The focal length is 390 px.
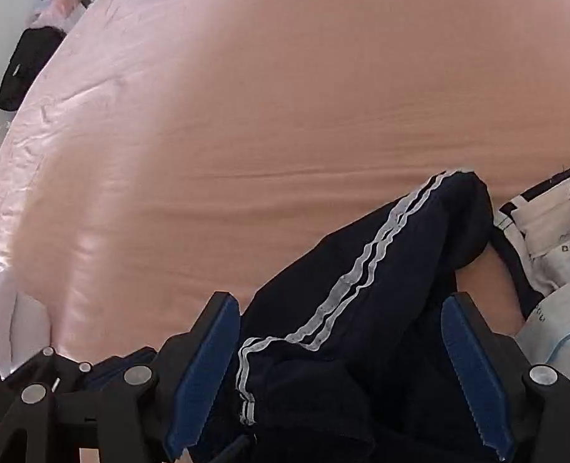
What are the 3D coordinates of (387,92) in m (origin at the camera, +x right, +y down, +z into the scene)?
(0.096, -0.132, 0.341)

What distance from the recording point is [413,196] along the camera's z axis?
0.846 feet

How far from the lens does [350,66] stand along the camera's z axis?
14.86 inches

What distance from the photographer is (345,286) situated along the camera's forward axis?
246 mm

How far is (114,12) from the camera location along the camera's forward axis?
87.6cm

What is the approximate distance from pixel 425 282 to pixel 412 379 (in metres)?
0.061

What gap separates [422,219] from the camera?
234 millimetres

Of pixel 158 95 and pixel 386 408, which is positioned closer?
pixel 386 408

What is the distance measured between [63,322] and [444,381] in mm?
431

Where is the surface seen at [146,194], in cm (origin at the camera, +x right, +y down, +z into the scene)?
(-16.5, -4.0, 43.6)

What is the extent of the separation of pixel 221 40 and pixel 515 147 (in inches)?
17.29

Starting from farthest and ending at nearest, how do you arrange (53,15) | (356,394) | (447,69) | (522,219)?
(53,15) > (447,69) > (522,219) > (356,394)

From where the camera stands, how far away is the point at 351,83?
0.365 metres

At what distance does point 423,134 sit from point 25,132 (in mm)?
913

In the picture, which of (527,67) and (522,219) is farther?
(527,67)

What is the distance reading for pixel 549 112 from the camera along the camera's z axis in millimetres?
255

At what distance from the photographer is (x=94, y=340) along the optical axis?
383mm

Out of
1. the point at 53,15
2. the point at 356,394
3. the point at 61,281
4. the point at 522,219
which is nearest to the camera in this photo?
the point at 356,394

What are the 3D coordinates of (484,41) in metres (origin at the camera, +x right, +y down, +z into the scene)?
(0.195, -0.189, 0.314)

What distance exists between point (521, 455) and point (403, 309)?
16.2 cm

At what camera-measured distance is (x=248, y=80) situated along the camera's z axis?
443 millimetres

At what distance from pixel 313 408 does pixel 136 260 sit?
27.9cm

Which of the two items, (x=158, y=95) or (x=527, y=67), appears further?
(x=158, y=95)
